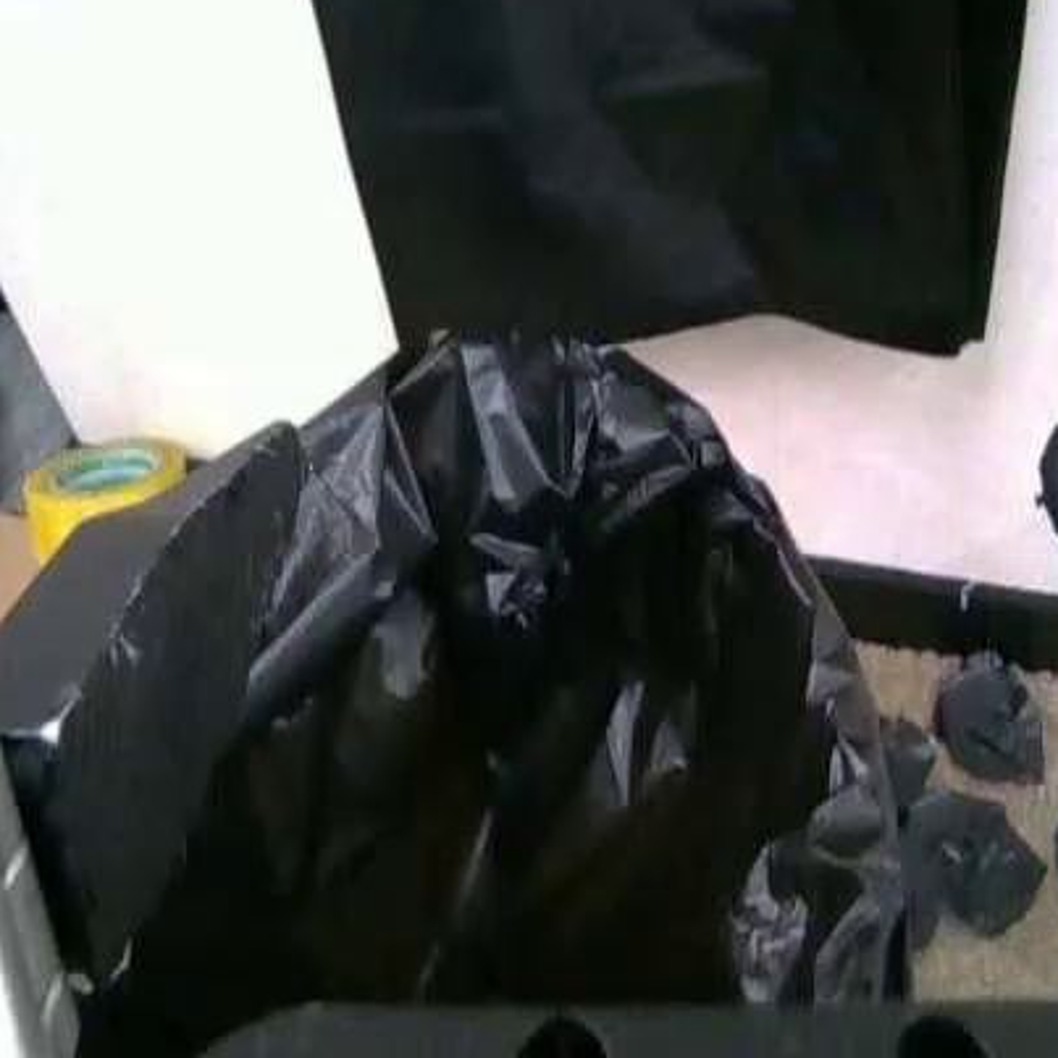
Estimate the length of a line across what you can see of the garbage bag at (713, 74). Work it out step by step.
Physical span: about 30.8 cm
Edge pixels: (332, 74), (1014, 74)
Span in the image = 1014 - 332 = 682 px
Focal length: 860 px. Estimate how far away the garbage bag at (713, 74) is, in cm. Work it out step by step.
Distance = focal length * physical span / span in the image = 860 * 30.8 / 682 = 38.8 cm
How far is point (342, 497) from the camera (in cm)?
31.6
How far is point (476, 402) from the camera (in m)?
0.340
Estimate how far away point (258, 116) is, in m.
0.546
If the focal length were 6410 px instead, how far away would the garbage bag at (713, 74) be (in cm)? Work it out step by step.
Distance = focal length * physical span / span in the image = 6410 * 30.8 / 682 = 289.5 cm
